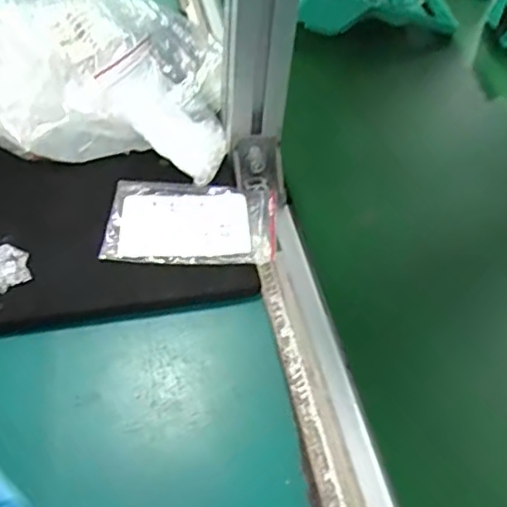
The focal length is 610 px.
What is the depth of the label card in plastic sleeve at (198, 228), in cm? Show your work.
Endpoints: (107, 222), (275, 225)
Physical size ≈ 12.2 cm
Apparent size = √((275 − 107)² + (225 − 222)²) = 168 px
Distance from the camera = focal length × physical size / apparent size = 610 × 12.2 / 168 = 44.3 cm
